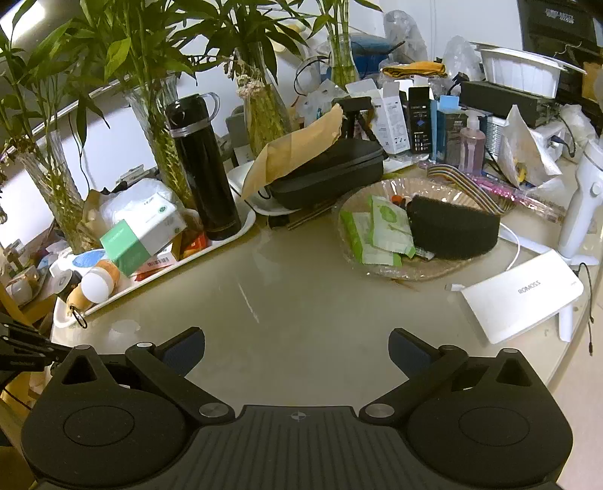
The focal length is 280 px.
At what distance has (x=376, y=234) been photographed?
332mm

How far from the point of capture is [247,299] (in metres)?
0.355

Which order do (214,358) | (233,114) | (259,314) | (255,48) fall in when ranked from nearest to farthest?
(214,358)
(259,314)
(255,48)
(233,114)

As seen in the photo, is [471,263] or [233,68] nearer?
[471,263]

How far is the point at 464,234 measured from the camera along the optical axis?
0.297m

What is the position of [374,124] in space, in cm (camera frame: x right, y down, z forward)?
(17.0, -30.7, 56.1)

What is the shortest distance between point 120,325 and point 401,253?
1.318 ft

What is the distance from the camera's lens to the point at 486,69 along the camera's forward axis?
0.450 m

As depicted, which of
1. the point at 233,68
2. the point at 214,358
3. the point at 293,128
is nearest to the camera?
the point at 214,358

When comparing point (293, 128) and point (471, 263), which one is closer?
point (471, 263)

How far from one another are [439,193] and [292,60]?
935 mm

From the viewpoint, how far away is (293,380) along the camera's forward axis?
262 millimetres

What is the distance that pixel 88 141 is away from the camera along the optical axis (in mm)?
767

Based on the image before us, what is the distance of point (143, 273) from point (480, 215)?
0.489 m

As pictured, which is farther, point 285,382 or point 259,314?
point 259,314

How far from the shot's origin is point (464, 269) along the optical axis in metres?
0.311

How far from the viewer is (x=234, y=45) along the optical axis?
437 mm

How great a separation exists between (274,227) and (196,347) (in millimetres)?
363

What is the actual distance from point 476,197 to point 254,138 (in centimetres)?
47.5

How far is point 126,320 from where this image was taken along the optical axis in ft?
1.170

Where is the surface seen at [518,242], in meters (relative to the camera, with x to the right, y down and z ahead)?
(0.308, -0.028, 0.307)

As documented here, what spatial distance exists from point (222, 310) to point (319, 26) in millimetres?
596

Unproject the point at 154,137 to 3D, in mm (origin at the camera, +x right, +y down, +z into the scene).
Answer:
(-270, -234, 447)
